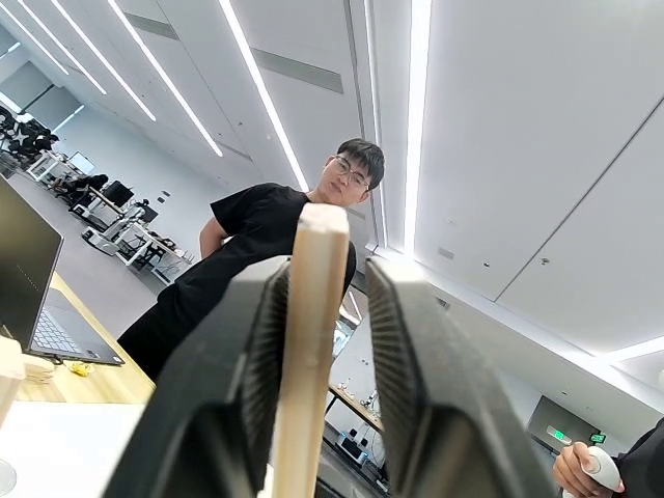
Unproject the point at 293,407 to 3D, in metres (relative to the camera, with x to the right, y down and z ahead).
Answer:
(-0.011, 0.041, 0.087)

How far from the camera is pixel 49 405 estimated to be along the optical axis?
0.513 m

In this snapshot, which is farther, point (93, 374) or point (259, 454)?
point (93, 374)

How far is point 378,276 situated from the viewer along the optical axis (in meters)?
0.080

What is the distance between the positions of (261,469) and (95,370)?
0.843 m

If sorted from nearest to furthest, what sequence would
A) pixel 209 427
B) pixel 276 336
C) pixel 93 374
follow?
pixel 209 427 < pixel 276 336 < pixel 93 374

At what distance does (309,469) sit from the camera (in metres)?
0.092

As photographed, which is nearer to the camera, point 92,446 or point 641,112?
point 92,446

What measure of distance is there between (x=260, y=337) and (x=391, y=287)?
0.032 metres

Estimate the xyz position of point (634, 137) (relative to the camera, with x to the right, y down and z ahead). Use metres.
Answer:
(1.874, -0.744, 1.918)

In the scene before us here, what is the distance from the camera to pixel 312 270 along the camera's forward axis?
0.259 ft

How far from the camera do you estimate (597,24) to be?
1577 mm

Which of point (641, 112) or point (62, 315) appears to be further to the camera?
point (641, 112)

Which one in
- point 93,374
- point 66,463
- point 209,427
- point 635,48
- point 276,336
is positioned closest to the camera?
point 209,427

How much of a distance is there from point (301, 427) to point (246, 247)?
103.5 cm

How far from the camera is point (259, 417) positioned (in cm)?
6.9

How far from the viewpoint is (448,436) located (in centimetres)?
5.2

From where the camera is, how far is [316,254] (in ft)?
0.257

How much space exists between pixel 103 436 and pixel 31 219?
1.352 ft

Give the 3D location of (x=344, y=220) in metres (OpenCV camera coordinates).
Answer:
(0.004, -0.010, 0.086)

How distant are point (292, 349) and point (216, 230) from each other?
116.6 cm

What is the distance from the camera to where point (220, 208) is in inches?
45.39
